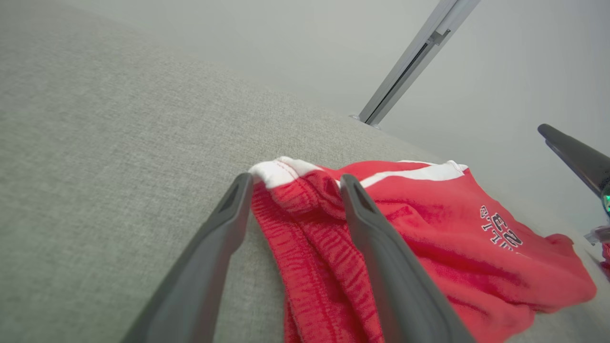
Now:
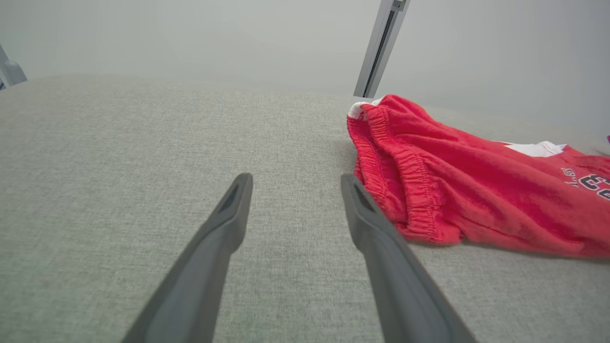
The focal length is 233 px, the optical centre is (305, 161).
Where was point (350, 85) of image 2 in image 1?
[360, 103]
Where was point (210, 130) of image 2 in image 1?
[198, 148]
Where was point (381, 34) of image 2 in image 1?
[409, 62]
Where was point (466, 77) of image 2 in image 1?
[473, 131]
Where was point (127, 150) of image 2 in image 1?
[51, 158]
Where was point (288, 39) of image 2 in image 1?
[310, 34]
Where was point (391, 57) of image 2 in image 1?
[409, 89]
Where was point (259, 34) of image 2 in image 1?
[280, 16]
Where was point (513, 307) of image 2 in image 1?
out of view
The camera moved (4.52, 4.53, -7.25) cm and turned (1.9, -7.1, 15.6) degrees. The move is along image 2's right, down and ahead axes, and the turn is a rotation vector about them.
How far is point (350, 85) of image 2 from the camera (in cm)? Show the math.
Same point in image 1: (360, 103)
Lens distortion: small
Corrected for the turn = (360, 103) rotated by (-1.9, 7.1, -15.6) degrees = (373, 92)
Shift in x = 373 - 350 = 23 px
Pixels from centre = 373 - 305 = 68 px
Depth = (focal length * move right - pixels from centre * move ahead) / shift = (233 * 4.52 - 68 * (-7.25)) / 23 = (1053.16 - (-493)) / 23 = 1546.16 / 23 = 67.2 cm
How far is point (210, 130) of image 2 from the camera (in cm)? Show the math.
Same point in image 1: (198, 148)
Lens distortion: small
Corrected for the turn = (198, 148) rotated by (-1.9, 7.1, -15.6) degrees = (232, 180)
Shift in y = 180 - 130 = 50 px
Pixels from centre = 180 - 161 = 19 px
Depth = (focal length * move down - pixels from centre * move ahead) / shift = (233 * 4.53 - 19 * (-7.25)) / 50 = (1055.49 - (-137.75)) / 50 = 1193.24 / 50 = 23.9 cm
